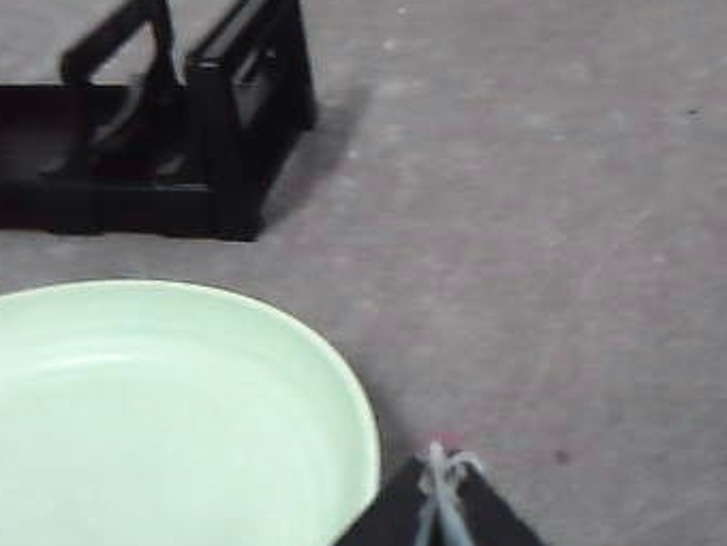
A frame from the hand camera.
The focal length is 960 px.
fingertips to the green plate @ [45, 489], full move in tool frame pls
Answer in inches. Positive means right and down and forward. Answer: [-4.8, 3.5, 5.4]
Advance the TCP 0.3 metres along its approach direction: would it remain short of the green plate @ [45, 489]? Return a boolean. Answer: False
